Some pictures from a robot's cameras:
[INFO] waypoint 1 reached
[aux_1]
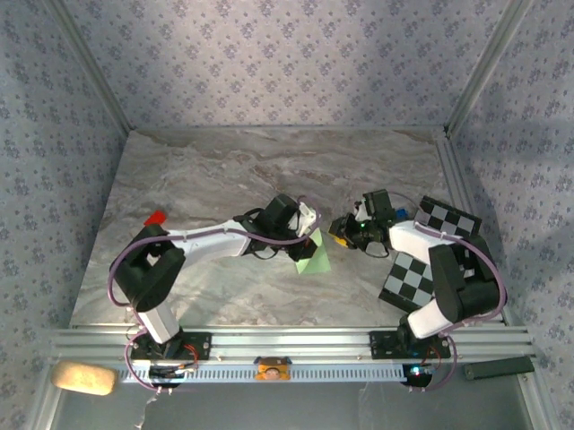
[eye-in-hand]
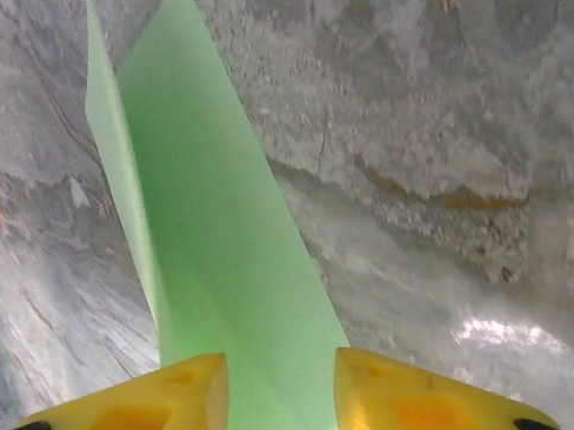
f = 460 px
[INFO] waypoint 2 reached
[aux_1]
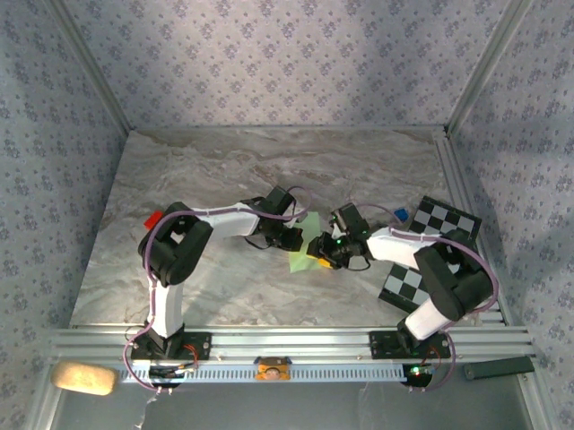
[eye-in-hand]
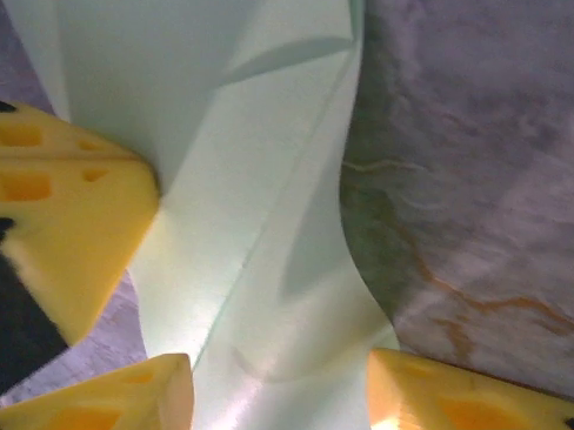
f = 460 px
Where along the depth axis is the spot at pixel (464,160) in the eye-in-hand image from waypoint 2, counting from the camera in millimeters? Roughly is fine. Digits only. 66
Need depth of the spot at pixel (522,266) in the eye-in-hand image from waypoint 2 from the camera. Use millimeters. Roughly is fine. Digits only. 67
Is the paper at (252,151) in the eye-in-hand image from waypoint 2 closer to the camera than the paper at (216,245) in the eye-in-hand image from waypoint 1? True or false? True
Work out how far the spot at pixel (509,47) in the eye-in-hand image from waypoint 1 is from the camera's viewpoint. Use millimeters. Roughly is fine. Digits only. 83
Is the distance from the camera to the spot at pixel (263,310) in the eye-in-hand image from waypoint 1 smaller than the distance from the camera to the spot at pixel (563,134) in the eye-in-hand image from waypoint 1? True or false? False
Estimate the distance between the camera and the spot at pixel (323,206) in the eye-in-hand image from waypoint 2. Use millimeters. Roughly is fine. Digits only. 85
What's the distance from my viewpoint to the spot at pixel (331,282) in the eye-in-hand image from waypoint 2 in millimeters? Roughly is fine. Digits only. 92
